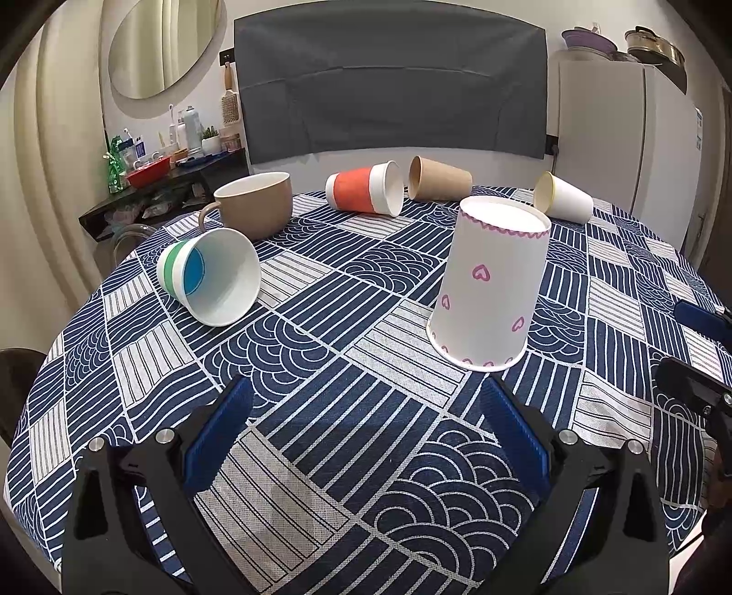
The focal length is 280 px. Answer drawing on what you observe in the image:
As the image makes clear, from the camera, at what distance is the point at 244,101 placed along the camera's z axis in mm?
759

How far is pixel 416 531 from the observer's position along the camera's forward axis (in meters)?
0.093

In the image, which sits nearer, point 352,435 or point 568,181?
point 352,435

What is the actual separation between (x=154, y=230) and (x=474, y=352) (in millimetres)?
847

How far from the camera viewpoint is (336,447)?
0.432 feet

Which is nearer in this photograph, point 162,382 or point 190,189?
point 162,382

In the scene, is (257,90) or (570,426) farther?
(257,90)

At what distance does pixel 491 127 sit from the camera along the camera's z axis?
0.838 metres

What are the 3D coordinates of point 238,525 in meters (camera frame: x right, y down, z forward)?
(-0.062, 0.110, 0.093)

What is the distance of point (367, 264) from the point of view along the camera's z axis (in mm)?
271

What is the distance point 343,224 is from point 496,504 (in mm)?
334

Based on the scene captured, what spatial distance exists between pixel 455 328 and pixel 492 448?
0.075 meters

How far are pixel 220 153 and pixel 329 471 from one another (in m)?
1.031

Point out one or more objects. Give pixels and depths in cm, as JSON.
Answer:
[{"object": "round blue patterned table", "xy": [320, 412], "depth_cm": 14.9}, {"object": "brown mug", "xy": [256, 206], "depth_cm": 29.2}]

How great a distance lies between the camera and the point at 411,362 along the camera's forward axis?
6.92 inches

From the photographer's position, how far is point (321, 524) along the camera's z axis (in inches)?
3.85

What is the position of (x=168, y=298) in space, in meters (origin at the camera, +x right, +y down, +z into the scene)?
(-0.205, 0.000, 0.242)

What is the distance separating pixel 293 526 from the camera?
0.096m
